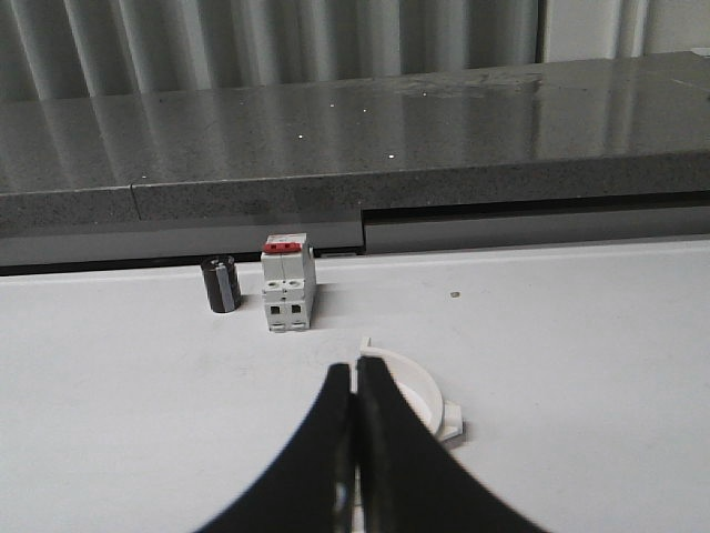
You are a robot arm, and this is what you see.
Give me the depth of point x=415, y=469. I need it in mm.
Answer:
74 mm
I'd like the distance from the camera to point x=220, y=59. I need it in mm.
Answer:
1081 mm
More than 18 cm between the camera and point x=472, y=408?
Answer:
yes
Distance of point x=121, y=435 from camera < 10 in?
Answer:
no
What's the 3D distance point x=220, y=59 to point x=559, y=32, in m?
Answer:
0.642 m
